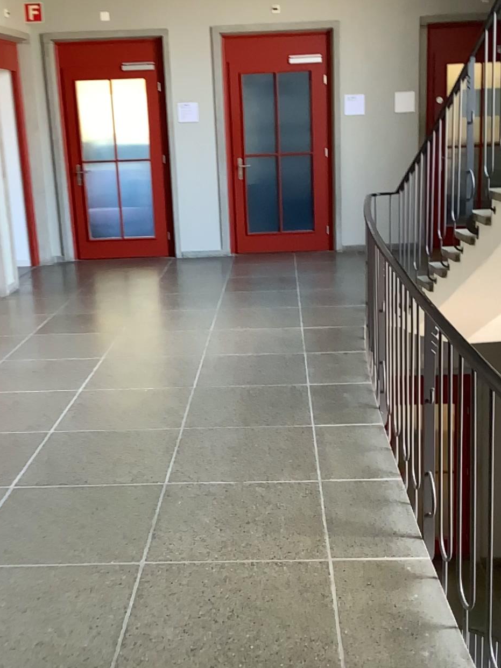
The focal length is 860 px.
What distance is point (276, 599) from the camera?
9.63 ft

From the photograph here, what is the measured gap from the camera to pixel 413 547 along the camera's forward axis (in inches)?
128

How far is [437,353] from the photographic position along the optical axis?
2.97 m

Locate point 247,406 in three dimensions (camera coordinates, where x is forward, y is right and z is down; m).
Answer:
(4.75, -0.01, 0.40)

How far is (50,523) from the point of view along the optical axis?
11.5 ft

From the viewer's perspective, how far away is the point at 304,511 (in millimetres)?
3559

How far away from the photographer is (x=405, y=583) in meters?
3.01

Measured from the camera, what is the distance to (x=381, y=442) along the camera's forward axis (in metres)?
4.21

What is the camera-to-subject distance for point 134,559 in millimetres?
3212

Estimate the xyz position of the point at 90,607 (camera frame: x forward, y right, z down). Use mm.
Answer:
(2908, -534, 914)

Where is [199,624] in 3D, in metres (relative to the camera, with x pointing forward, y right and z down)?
(2.81, -0.16, 0.93)

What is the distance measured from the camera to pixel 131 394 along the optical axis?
5.00m
